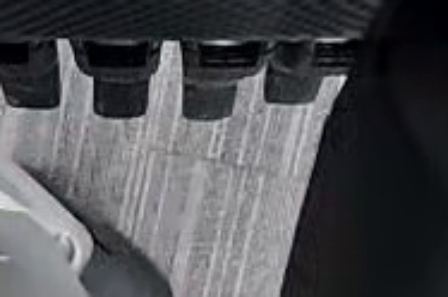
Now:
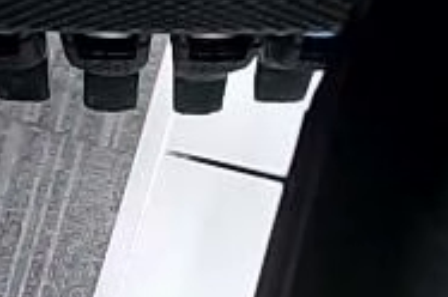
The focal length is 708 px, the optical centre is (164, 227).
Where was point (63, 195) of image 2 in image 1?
[236, 252]
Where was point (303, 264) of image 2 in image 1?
on the gripper
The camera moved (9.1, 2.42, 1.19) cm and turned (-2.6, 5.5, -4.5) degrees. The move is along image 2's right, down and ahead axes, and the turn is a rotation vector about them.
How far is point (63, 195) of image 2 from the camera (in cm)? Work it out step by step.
Same point in image 1: (236, 252)
Lens distortion: small
With the camera's turn undone = (236, 252) rotated by (2.6, -5.5, 4.5) degrees = (167, 223)
Shift in x = 167 − 63 = 104 px
Pixels from centre = 167 − 164 = 3 px
Depth = (focal length × move right − pixels from centre × move ahead) / shift = (708 × 9.1 − 3 × 1.19) / 104 = (6442.8 − 3.57) / 104 = 6439.23 / 104 = 61.9 cm
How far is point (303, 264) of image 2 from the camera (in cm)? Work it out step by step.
Same point in image 1: it moves with the camera, so can't triangulate
Depth by eye ≈ 5.8 cm
